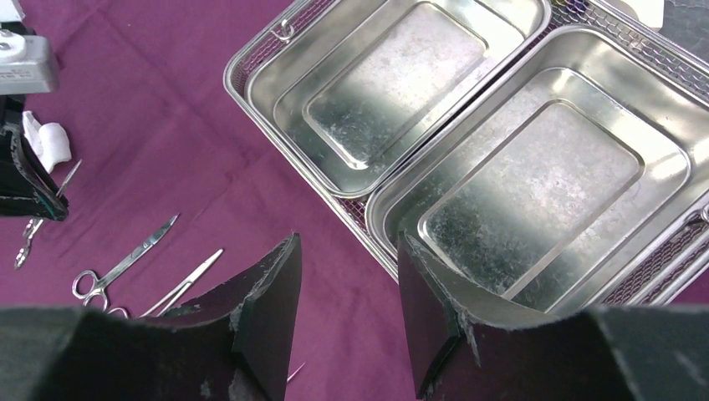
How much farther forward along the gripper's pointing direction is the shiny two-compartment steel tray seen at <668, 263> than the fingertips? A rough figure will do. about 3 cm
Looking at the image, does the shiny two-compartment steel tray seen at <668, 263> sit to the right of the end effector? yep
